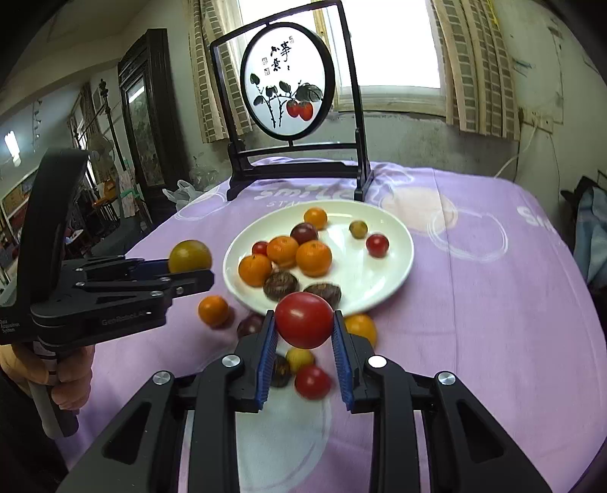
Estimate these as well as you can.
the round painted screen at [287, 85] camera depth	40.8 centimetres
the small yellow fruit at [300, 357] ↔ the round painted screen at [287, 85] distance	51.2 centimetres
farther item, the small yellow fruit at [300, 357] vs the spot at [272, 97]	The spot at [272, 97]
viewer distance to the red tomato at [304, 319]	10.6 centimetres
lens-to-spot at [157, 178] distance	143.9 centimetres
